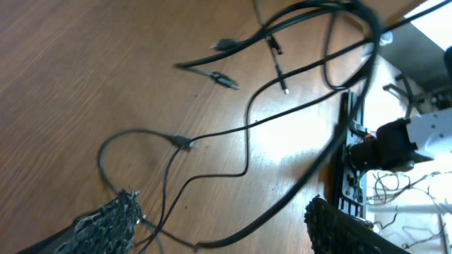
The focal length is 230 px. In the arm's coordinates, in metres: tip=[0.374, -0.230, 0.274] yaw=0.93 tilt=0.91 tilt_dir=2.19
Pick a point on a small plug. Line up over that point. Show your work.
Small plug: pixel (222, 80)
Where the gripper would land: (155, 217)
Gap right in the image ≈ 0.101 m
Gap up in the image ≈ 0.268 m
Image right, in the arm's axes = (cos(yaw), sin(yaw)) = (cos(0.93), sin(0.93)) = (0.598, 0.802)
Image up, in the arm's axes = (-sin(yaw), cos(yaw)) = (-0.802, 0.598)
Move = gap right × image right + gap up × image up = 0.101 × (0.598, 0.802) + 0.268 × (-0.802, 0.598) = (-0.155, 0.241) m
Goal = tip + move = (0.374, -0.230) + (-0.155, 0.241) = (0.219, 0.011) m
Distance to move = √((-0.155)² + 0.241²) = 0.287 m
Already lined up (within 0.02 m)? 0.287 ≥ 0.02, so no
